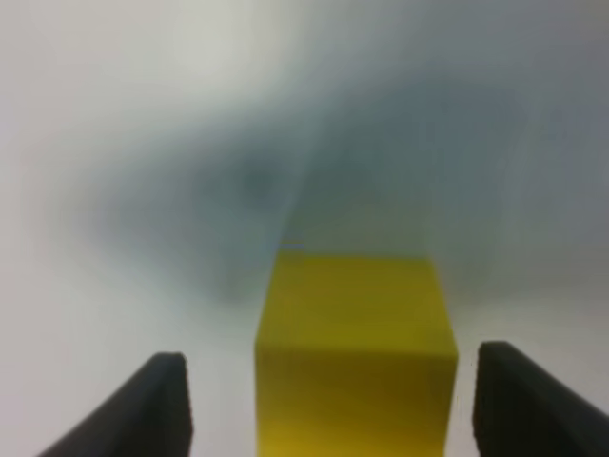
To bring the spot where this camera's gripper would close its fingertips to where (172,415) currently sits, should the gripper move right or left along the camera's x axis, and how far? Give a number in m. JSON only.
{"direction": "left", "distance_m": 0.029}

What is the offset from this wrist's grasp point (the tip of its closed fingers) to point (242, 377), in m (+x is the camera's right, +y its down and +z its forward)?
(-0.021, 0.012, 0.046)

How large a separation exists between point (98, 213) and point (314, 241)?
0.055 metres

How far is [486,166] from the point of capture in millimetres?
138

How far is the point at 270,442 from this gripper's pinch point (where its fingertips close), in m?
0.017

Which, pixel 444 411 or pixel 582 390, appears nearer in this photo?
pixel 582 390

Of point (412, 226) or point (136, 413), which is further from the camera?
point (412, 226)

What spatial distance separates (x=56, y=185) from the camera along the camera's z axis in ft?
0.473

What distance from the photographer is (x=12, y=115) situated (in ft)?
0.451

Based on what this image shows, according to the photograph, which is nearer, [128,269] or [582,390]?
[582,390]

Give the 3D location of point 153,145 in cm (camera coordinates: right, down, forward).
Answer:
(-3.7, -2.0, 13.9)

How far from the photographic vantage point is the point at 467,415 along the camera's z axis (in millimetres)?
167

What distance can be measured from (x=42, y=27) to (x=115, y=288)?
67 mm

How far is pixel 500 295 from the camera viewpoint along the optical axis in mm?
152

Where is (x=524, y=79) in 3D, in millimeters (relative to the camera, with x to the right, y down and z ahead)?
(48, -33, 129)

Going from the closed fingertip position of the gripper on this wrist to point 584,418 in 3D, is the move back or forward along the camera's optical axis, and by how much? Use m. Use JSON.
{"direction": "back", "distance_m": 0.027}

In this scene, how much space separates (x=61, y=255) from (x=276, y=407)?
2.90 inches

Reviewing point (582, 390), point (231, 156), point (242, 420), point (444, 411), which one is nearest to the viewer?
point (582, 390)

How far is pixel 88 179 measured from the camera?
0.470 feet

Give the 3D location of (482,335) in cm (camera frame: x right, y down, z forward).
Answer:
(4.7, 2.9, 15.7)

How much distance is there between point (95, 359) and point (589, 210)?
136mm

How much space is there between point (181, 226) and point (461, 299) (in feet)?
0.247

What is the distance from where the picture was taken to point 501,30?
125mm

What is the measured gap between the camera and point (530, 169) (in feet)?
0.453

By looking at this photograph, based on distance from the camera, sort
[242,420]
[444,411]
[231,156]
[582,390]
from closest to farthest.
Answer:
1. [582,390]
2. [444,411]
3. [231,156]
4. [242,420]

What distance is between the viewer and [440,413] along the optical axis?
0.117m
